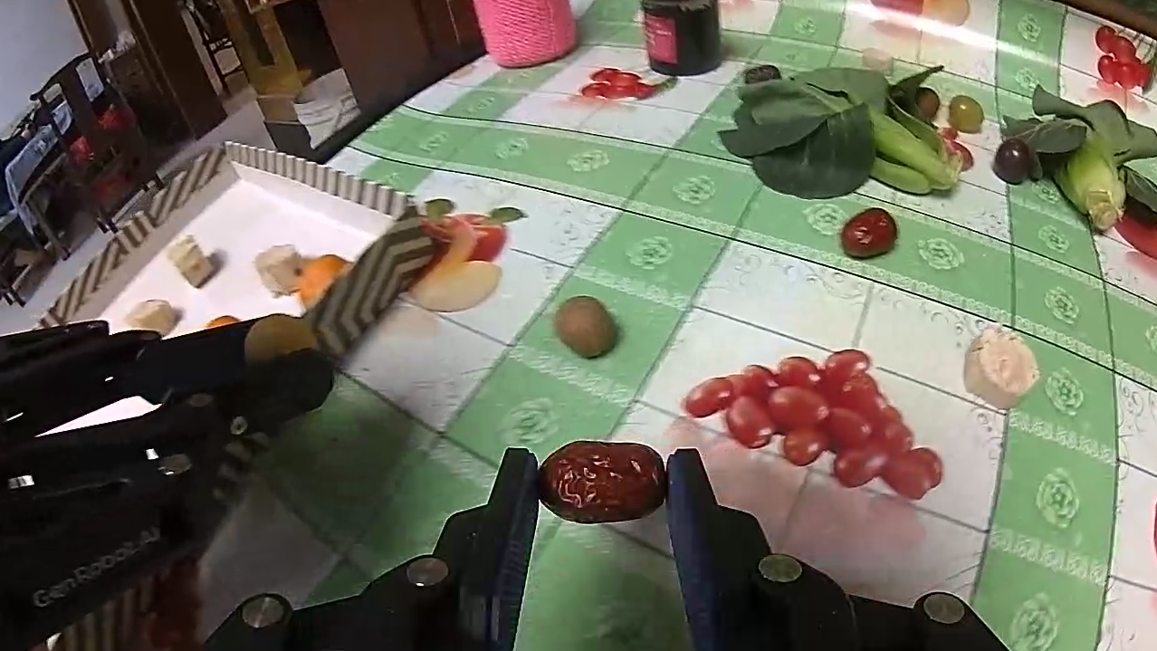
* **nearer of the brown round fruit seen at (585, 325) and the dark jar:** the brown round fruit
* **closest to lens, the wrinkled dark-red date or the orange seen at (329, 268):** the wrinkled dark-red date
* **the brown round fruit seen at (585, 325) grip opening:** 2 cm
